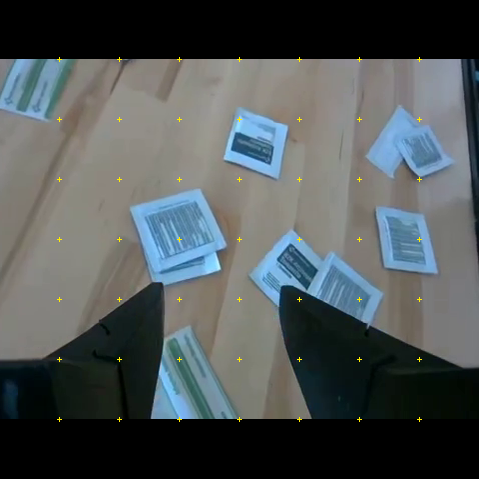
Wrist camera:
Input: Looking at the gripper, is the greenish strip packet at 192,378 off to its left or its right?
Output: left
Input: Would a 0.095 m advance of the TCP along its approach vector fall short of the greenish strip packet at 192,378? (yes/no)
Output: no
